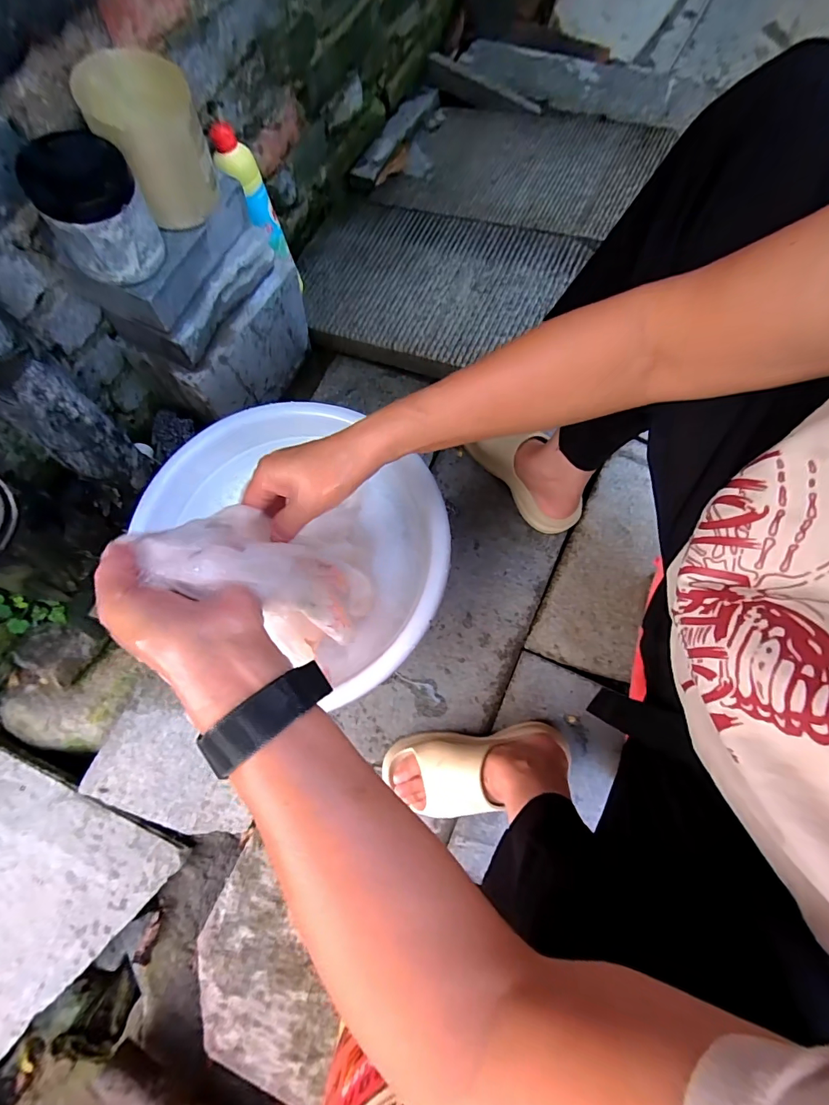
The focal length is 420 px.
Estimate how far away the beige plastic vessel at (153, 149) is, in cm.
43.2
